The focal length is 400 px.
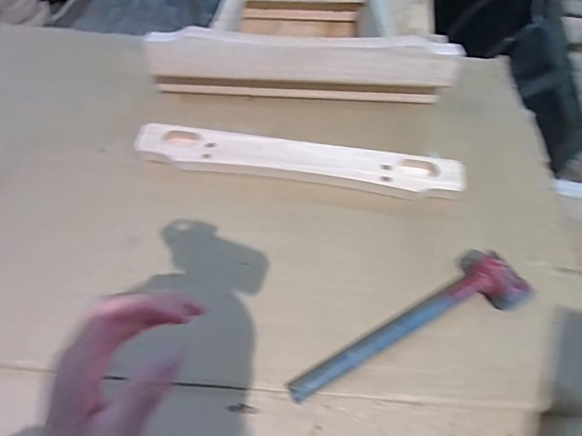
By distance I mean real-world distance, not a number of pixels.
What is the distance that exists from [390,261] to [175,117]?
0.44m

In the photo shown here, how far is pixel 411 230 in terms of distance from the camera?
22.83 inches

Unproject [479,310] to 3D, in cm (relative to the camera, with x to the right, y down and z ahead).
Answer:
(23.5, 11.6, 50.9)

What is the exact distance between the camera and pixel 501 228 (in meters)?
0.60

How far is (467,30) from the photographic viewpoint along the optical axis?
1096mm

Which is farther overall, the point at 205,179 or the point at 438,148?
the point at 438,148

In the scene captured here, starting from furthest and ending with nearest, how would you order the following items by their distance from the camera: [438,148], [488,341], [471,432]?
[438,148]
[488,341]
[471,432]

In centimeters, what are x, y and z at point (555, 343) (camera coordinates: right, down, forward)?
(32.5, 15.5, 50.5)

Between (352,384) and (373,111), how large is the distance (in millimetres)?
458

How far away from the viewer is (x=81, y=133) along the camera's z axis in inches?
26.13

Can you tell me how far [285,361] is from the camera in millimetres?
492

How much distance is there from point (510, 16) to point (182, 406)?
1.16 metres

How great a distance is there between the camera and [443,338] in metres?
0.49

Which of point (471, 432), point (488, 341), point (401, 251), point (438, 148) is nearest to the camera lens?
point (471, 432)

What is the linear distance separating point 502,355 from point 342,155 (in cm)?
34.2

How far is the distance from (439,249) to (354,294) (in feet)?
0.45

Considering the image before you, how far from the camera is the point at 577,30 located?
0.84 meters

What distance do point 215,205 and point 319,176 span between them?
0.16 meters

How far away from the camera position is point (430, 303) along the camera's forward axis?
50.5cm

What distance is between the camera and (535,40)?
1.05 m

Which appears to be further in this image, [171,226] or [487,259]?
[171,226]

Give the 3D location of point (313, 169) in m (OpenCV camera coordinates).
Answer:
(0.033, -0.073, 0.610)

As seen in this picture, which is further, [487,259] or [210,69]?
[210,69]
